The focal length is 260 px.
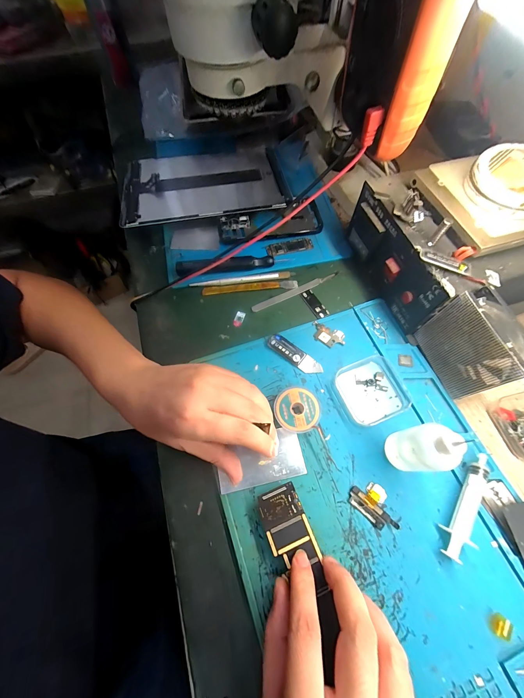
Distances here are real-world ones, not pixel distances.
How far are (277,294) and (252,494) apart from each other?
223 millimetres

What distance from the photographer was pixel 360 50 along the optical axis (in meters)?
0.204

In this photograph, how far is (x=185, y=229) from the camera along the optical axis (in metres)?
0.374

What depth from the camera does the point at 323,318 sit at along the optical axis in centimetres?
31.5

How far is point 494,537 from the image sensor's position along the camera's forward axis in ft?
0.728

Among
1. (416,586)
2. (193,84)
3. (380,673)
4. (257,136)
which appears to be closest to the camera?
(380,673)

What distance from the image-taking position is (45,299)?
288 mm

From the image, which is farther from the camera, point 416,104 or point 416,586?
point 416,586

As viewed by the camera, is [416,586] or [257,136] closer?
[416,586]

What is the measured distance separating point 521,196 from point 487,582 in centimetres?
32.0

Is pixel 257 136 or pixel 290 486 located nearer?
pixel 290 486

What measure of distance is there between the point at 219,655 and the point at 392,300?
13.90 inches

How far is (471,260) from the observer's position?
24.1cm

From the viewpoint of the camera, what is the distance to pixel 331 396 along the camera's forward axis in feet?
0.910

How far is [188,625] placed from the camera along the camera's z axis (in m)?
0.202

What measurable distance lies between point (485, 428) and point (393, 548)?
151 millimetres

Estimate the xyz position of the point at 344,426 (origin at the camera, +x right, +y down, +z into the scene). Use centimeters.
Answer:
(8.3, 7.8, 26.4)

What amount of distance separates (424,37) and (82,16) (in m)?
0.723

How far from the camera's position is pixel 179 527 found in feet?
0.757

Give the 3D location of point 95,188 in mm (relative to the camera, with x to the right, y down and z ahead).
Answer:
(-508, -490, 802)

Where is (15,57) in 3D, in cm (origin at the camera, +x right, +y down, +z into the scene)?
(-48.1, -56.9, 51.4)

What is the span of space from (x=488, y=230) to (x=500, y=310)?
7.6cm

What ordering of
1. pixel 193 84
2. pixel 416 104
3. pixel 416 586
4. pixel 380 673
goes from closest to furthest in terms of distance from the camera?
pixel 380 673 → pixel 416 104 → pixel 416 586 → pixel 193 84
